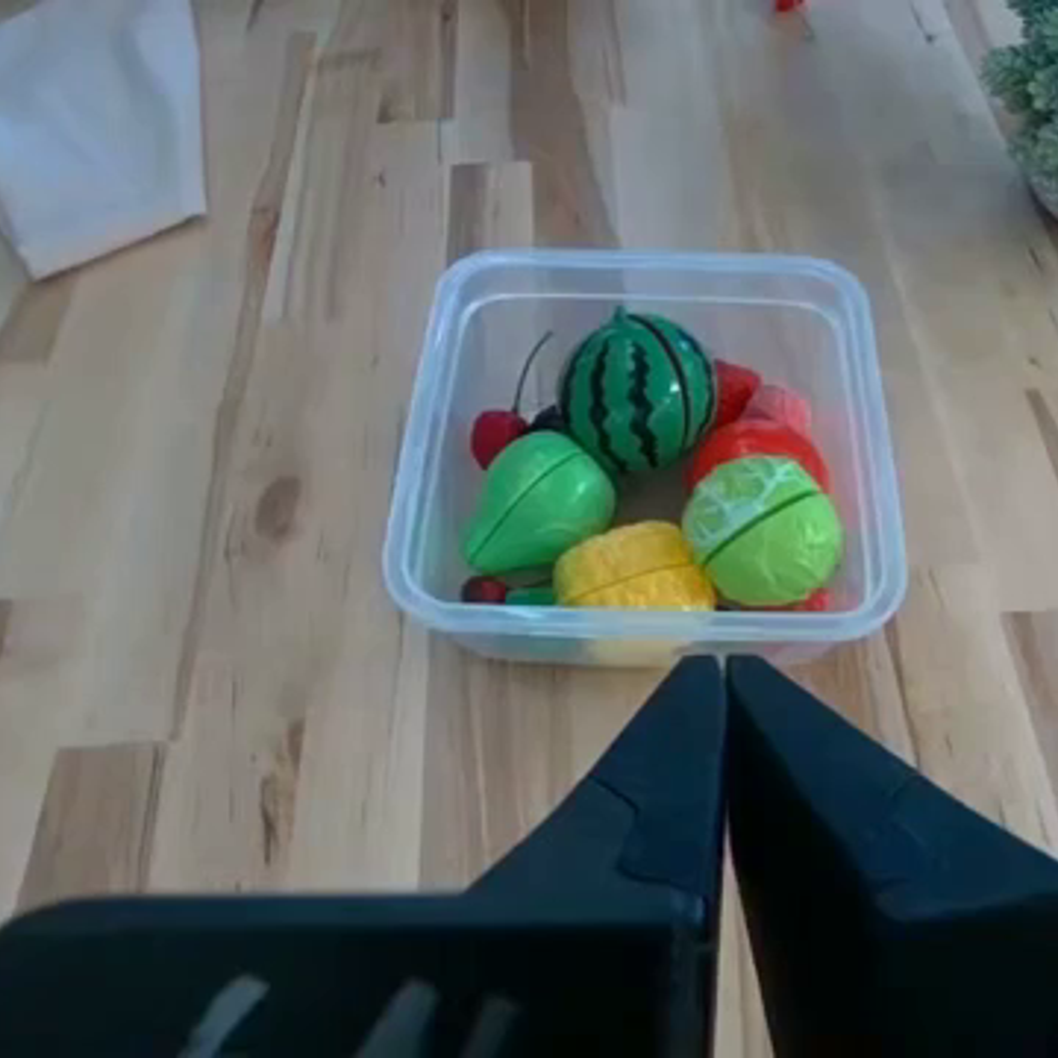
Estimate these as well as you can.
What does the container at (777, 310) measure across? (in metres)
Roughly 0.174 metres.
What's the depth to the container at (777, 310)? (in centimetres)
Depth: 39.1 centimetres.
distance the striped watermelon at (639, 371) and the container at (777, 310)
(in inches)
That's roughly 2.6 inches.
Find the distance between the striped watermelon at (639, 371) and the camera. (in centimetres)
Maybe 37.0 centimetres.
